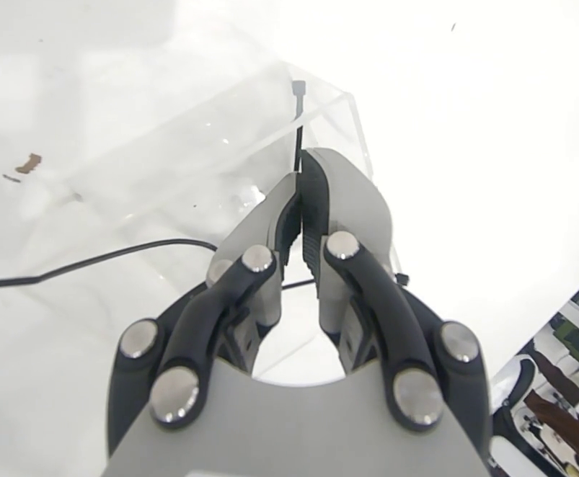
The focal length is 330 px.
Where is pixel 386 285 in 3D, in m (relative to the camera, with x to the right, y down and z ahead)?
(0.023, 0.010, 0.079)

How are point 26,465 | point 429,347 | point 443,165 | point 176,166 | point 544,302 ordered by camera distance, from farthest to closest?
point 544,302, point 26,465, point 443,165, point 176,166, point 429,347

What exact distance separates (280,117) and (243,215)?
47 mm

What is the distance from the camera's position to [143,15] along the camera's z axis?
84 millimetres

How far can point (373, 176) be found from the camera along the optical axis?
0.523 ft

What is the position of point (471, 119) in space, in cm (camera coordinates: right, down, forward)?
(9.9, -6.4, 15.9)

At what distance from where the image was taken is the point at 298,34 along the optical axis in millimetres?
102

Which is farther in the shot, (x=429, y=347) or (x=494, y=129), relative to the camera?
(x=494, y=129)

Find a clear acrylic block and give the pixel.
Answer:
(245, 121)

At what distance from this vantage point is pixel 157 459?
2.53 inches

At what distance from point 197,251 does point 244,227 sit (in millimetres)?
61

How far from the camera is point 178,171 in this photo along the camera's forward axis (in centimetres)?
12.1

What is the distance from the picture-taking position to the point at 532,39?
0.456 ft

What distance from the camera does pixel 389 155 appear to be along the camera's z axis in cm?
15.5

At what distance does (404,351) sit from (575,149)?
243 mm

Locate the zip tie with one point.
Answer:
[298,94]

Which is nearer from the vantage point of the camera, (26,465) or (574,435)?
(26,465)

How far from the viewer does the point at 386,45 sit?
0.12 meters

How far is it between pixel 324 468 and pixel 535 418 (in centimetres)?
300.1
